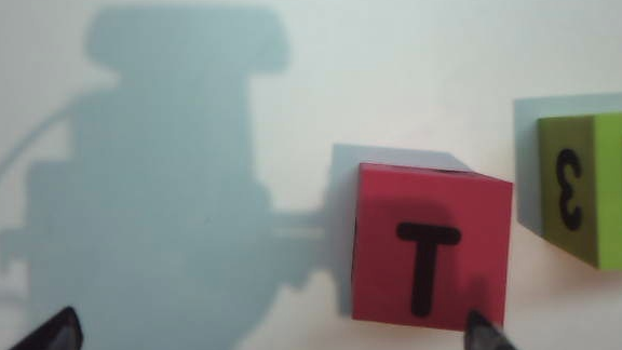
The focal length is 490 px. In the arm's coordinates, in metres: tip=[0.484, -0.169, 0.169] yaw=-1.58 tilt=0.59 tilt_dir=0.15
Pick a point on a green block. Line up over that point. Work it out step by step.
Green block: pixel (598, 190)
Spot straight below the gripper: (324, 240)
Offset right in the picture ≈ 0.093 m
Offset up in the picture ≈ 0.027 m
Picture right, in the arm's axes = (cos(yaw), sin(yaw)) = (cos(-1.58), sin(-1.58)) = (-0.009, -1.000)
Picture up, in the arm's axes = (-sin(yaw), cos(yaw)) = (1.000, -0.009)
Move = offset right × picture right + offset up × picture up = 0.093 × (-0.009, -1.000) + 0.027 × (1.000, -0.009) = (0.026, -0.093) m
New position = tip + move = (0.484, -0.169) + (0.026, -0.093) = (0.510, -0.262) m
Distance to move = √(0.026² + (-0.093)²) = 0.097 m
Lined up before the move (within 0.02 m)? 0.097 ≥ 0.02, so no
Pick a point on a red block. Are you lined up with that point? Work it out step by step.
Red block: pixel (432, 251)
Spot straight below the gripper: (324, 240)
Offset right in the picture ≈ 0.040 m
Offset up in the picture ≈ 0.005 m, ignoring height (the point only appears below the landing spot because of the viewpoint)
Picture right, in the arm's axes = (cos(yaw), sin(yaw)) = (cos(-1.58), sin(-1.58)) = (-0.009, -1.000)
Picture up, in the arm's axes = (-sin(yaw), cos(yaw)) = (1.000, -0.009)
Move = offset right × picture right + offset up × picture up = 0.040 × (-0.009, -1.000) + 0.005 × (1.000, -0.009) = (0.005, -0.040) m
New position = tip + move = (0.484, -0.169) + (0.005, -0.040) = (0.489, -0.209) m
Distance to move = √(0.005² + (-0.040)²) = 0.040 m
Lined up (within 0.02 m)? 0.040 ≥ 0.02, so no
